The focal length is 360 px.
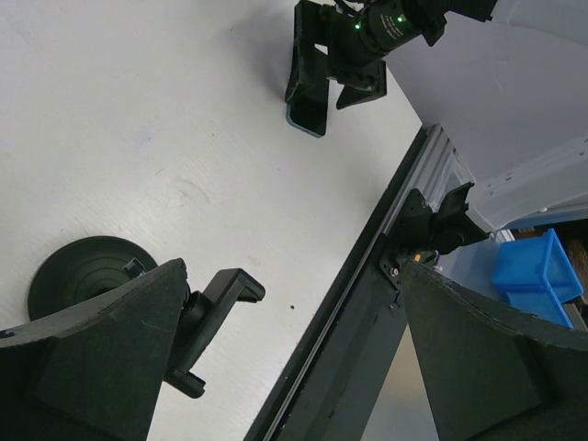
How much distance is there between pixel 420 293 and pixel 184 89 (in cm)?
39.0

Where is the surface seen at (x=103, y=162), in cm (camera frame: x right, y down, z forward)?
(-19.1, -6.3, 35.4)

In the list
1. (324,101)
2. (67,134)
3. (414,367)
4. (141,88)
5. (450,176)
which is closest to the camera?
(67,134)

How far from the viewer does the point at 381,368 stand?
1.799 ft

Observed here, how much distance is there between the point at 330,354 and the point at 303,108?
35.0 cm

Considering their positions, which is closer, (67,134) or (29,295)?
(29,295)

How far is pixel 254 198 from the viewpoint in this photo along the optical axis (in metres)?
0.458

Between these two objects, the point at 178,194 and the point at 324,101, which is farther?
the point at 324,101

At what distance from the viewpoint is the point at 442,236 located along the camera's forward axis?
1.754 ft

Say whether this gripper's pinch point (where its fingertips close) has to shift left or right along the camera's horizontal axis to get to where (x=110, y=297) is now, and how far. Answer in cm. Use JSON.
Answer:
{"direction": "left", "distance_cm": 5.1}

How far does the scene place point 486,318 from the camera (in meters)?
0.086

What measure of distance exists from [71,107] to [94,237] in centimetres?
12.8

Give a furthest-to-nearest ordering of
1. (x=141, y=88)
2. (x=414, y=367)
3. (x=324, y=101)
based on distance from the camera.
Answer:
1. (x=414, y=367)
2. (x=324, y=101)
3. (x=141, y=88)

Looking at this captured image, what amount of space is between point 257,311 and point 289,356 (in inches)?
2.89

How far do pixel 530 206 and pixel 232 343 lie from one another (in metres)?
0.400

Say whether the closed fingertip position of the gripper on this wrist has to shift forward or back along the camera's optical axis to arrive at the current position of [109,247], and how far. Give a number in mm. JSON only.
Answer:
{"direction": "forward", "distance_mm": 186}

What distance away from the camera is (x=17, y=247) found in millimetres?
300

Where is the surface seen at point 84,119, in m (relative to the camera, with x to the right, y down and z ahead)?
(-0.207, -0.104, 0.349)

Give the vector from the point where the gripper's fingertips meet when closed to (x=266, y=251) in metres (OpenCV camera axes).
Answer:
(-0.035, 0.014, 0.308)

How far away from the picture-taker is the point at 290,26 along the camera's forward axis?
21.72 inches

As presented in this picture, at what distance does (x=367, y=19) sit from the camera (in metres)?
0.394

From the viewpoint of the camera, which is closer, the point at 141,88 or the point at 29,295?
the point at 29,295

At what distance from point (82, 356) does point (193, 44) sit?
0.448m

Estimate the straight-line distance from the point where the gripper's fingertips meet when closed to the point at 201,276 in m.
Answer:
0.271

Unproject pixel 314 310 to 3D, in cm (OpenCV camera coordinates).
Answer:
(2.5, 11.4, 49.0)

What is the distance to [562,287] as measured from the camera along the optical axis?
2.905 feet

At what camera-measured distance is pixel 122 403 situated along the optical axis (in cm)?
9.6
